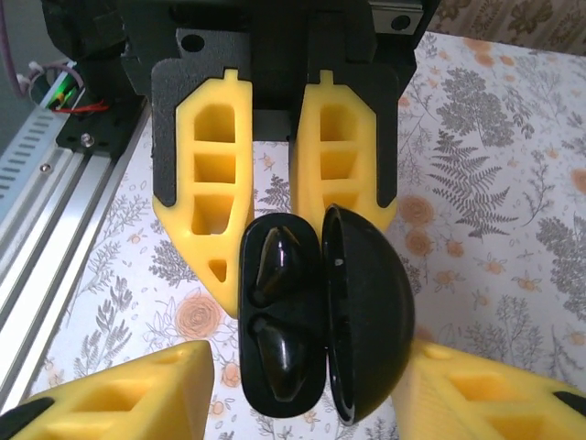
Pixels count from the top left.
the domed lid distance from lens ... 2.8in
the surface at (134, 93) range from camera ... 16.6in
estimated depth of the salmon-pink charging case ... No salmon-pink charging case visible
